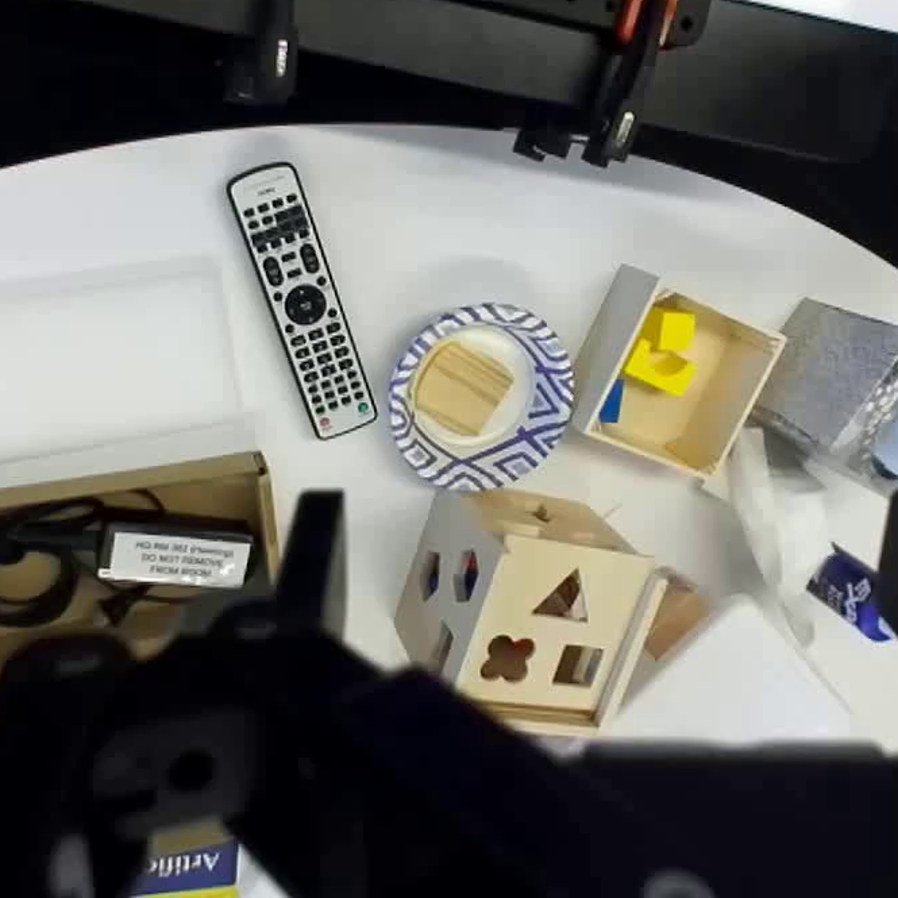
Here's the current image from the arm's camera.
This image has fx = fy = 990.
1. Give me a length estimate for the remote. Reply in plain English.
close to 20.5 centimetres
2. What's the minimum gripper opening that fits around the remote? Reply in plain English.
I'd say 4.9 centimetres.
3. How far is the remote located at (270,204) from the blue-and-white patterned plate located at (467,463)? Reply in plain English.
Close to 25.6 centimetres.
